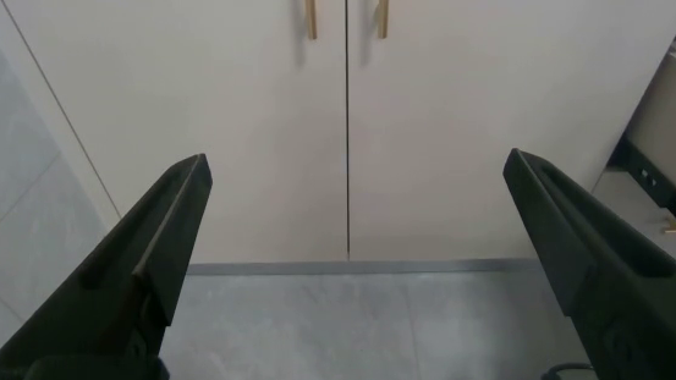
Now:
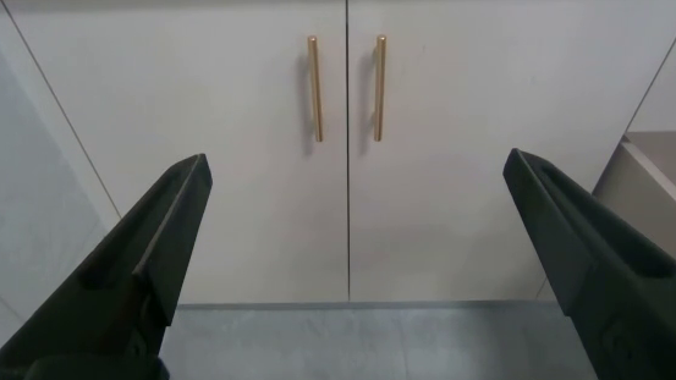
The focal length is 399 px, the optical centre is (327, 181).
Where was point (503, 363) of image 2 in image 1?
[521, 331]
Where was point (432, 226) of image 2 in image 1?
[443, 163]
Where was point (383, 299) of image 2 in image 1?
[387, 259]
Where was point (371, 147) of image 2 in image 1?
[374, 52]
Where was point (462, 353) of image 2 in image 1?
[475, 321]
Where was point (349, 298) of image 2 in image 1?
[348, 257]
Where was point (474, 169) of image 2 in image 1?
[495, 85]
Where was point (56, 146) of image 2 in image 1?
[4, 53]
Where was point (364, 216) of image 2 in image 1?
[366, 150]
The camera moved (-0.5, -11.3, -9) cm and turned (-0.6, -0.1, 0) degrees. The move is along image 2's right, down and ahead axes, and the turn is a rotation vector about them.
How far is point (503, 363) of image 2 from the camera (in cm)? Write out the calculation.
Match in image 1: (521, 331)
Lens distortion: small
Corrected for the turn = (521, 331) rotated by (0.6, 0.1, 0) degrees = (521, 326)
Shift in y = 326 - 363 = -37 px
Pixels from centre = 326 - 181 = 145 px
Depth = (focal length × move down - pixels from centre × move ahead) / shift = (399 × (-11.3) - 145 × (-9)) / (-37) = (-4508.7 - (-1305)) / (-37) = -3203.7 / (-37) = 86.6 cm
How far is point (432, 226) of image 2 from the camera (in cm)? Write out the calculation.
Match in image 1: (443, 163)
Lens distortion: small
Corrected for the turn = (443, 163) rotated by (0.6, 0.1, 0) degrees = (444, 159)
Shift in y = 159 - 226 = -67 px
Pixels from centre = 159 - 181 = -22 px
Depth = (focal length × move down - pixels from centre × move ahead) / shift = (399 × (-11.3) - (-22) × (-9)) / (-67) = (-4508.7 - 198) / (-67) = -4706.7 / (-67) = 70.2 cm
